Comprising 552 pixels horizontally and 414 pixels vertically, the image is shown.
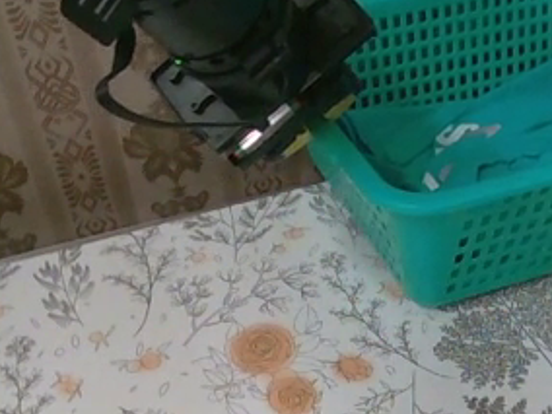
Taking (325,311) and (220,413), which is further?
(325,311)

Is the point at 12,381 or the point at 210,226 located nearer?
the point at 12,381

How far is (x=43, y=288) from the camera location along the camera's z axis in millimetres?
503

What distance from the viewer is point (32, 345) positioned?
46.2 centimetres

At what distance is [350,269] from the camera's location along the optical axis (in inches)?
19.40

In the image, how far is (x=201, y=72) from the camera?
1.129 ft

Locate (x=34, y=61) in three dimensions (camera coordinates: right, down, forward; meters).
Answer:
(-0.164, -0.098, 0.540)

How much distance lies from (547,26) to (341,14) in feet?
1.046

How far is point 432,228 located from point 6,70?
1.050 feet

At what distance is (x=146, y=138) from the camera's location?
0.597 metres

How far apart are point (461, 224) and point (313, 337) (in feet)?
0.377

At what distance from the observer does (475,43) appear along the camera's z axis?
604 millimetres

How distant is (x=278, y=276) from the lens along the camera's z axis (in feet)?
1.613

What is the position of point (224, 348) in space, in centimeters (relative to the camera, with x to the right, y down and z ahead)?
(-3.0, 8.4, 44.5)

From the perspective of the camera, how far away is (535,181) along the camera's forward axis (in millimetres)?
374

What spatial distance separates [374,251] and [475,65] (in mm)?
201

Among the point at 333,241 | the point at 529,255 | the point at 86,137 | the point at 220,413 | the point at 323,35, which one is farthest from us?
the point at 86,137

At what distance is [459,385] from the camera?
406 millimetres

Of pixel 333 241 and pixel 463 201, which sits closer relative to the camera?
pixel 463 201

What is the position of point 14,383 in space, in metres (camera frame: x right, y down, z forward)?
(-0.151, 0.102, 0.437)

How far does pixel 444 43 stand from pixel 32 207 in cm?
34.1

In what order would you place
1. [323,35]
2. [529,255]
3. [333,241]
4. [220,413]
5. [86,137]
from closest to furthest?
[323,35], [220,413], [529,255], [333,241], [86,137]
